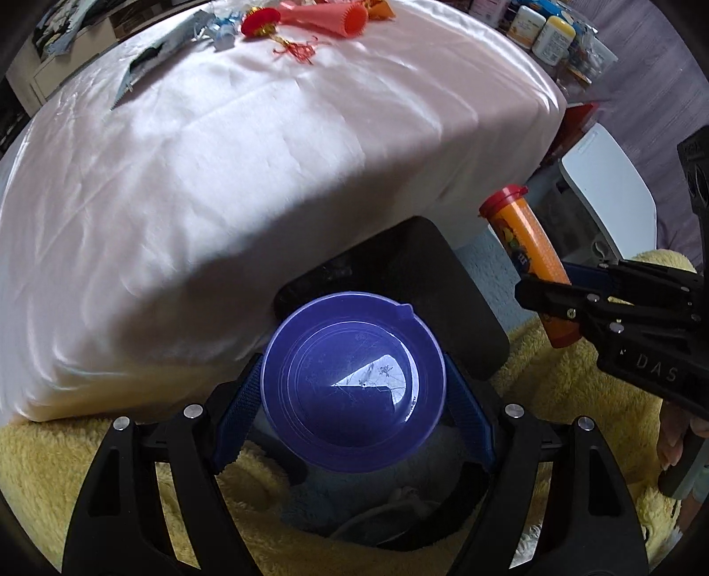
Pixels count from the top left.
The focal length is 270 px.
(1) What's the range from the camera to the purple plastic lid seen at (353, 381)?
Solution: 11.1 centimeters
(2) Distance of the orange tube seen at (525, 242) relative to the purple plastic lid seen at (353, 381)?
Solution: 11.5 centimeters
(3) Report the depth value at the black bin seen at (448, 284).
Solution: 27.5 centimeters
(4) Can you measure the black bin seen at (448, 284) to the surface at (291, 54)?
Solution: 25.9 centimeters
(5) Depth estimate for the surface at (199, 107), please.
Solution: 11.8 centimeters
(6) How far from the surface at (355, 204) is the surface at (186, 233)?
Solution: 8.7 centimeters
(7) How far into the scene is the orange tube seen at (525, 242), counting from the camera?
Solution: 12.7 centimeters
